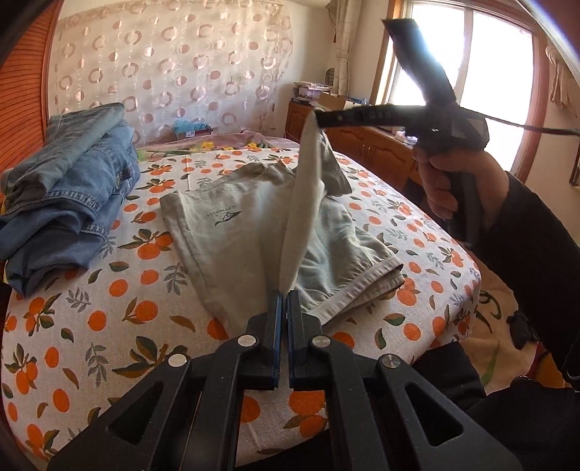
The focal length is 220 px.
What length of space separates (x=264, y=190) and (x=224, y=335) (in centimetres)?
19.6

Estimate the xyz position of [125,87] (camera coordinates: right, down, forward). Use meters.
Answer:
(-1.311, -1.286, 1.144)

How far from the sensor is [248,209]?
0.26 m

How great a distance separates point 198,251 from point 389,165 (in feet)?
4.88

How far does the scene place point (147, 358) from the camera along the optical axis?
127 millimetres

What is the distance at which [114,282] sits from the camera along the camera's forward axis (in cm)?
16.6

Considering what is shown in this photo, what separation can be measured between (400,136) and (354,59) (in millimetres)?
1147

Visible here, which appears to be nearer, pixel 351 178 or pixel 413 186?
pixel 351 178

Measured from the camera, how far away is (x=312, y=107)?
71.27 inches

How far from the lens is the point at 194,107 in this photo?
1622mm

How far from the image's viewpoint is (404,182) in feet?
4.23

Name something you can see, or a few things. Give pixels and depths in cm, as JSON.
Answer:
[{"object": "pants", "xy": [232, 232], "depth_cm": 23.2}, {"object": "bed", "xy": [109, 326], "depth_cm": 13.4}]

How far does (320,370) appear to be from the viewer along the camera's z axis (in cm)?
6.9

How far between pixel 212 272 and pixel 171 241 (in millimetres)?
69

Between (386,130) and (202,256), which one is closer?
(202,256)

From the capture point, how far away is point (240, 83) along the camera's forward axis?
1656 mm

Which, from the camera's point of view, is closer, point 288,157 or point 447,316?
point 447,316

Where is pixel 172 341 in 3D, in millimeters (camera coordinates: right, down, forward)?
(-85, 73, 143)
